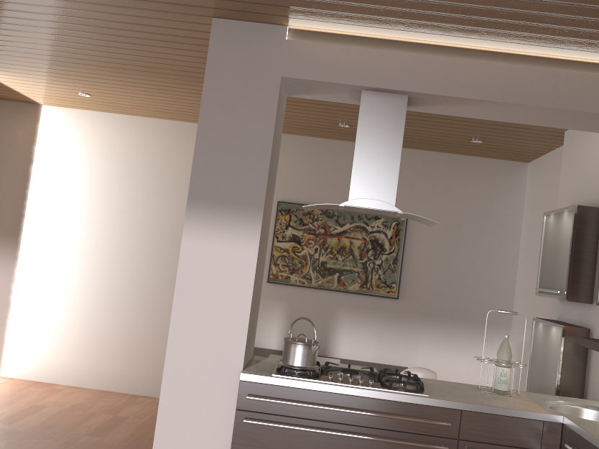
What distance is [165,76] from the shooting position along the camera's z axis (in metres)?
4.69

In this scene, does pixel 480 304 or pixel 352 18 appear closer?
pixel 352 18

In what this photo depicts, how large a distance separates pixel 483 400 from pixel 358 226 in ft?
10.2

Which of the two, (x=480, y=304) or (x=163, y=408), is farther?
(x=480, y=304)

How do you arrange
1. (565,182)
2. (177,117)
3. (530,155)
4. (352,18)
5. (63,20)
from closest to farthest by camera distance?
(352,18)
(63,20)
(565,182)
(530,155)
(177,117)

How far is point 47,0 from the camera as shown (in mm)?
3436

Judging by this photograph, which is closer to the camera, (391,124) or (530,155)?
(391,124)

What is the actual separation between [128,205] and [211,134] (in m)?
3.25

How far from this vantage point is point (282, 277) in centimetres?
618

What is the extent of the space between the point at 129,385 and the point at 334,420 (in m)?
3.64

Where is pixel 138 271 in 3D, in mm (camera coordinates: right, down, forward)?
(-1568, 463, 6279)

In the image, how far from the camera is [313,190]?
20.4 ft

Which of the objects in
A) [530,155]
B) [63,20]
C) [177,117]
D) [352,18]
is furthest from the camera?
[177,117]

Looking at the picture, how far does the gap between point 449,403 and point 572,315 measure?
1.54 meters

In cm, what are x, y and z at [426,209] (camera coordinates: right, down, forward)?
(123, -15, 616)

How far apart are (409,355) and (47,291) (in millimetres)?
3588

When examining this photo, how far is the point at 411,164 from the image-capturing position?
6194 millimetres

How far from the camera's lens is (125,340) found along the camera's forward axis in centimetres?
624

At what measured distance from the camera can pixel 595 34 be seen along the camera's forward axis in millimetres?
2902

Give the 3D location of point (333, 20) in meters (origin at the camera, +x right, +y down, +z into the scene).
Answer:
(0.17, -1.02, 3.17)

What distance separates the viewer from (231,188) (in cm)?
330

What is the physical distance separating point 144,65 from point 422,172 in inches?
115

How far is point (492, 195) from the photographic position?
6.13m
